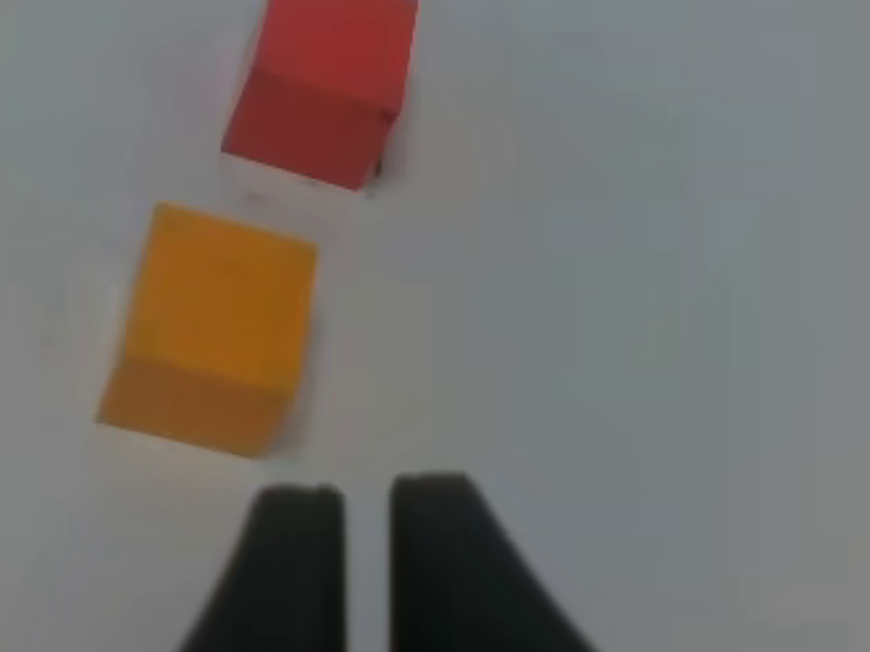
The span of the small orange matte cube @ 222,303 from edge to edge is 0.040 metres.
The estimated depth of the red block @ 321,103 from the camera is 0.405 metres.
